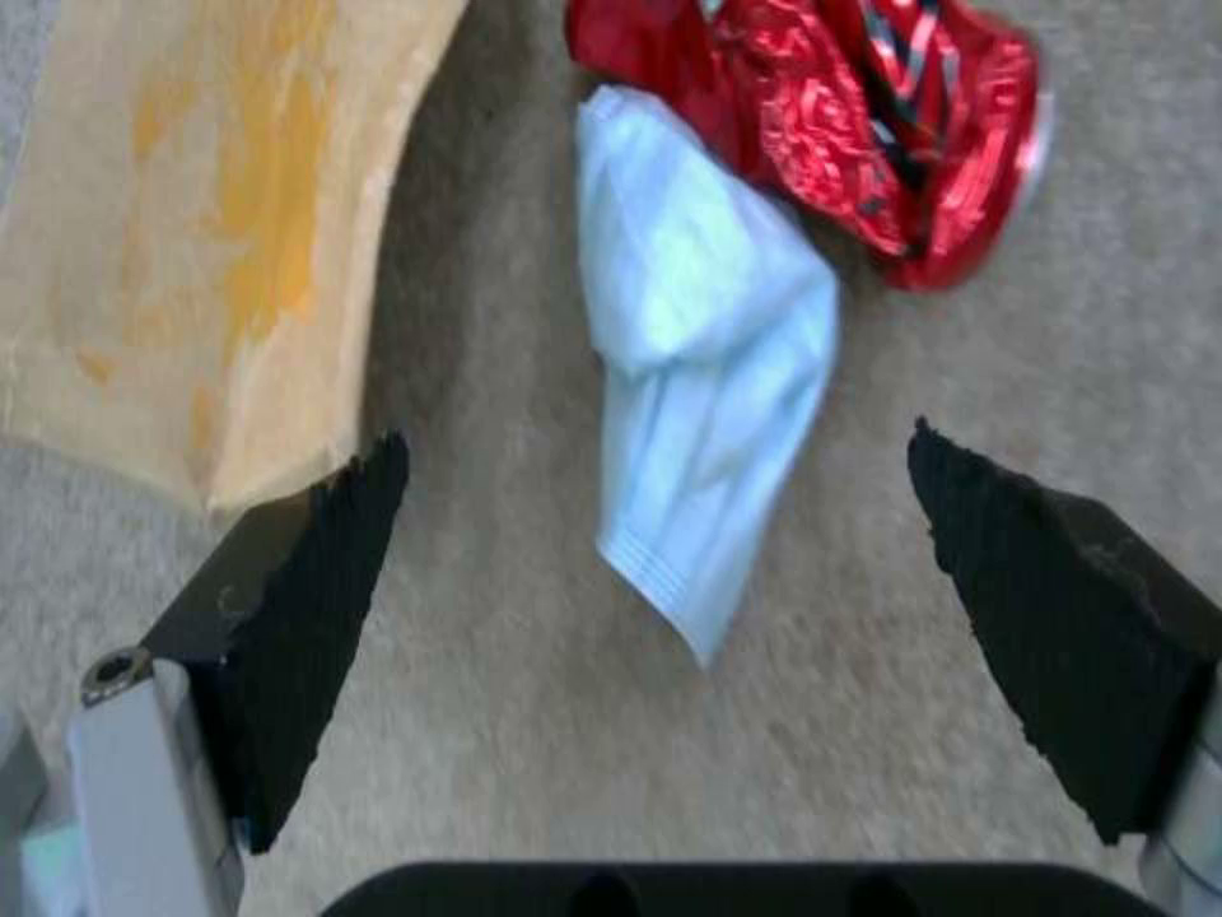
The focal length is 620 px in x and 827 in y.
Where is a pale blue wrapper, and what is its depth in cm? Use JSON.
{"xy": [695, 382], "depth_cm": 15.7}
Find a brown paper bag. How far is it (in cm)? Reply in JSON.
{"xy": [191, 231], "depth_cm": 14.0}
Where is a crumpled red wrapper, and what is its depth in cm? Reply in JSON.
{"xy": [828, 116], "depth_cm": 16.1}
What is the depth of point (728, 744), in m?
0.19
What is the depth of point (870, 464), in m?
0.19
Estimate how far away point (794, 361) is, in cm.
16.4
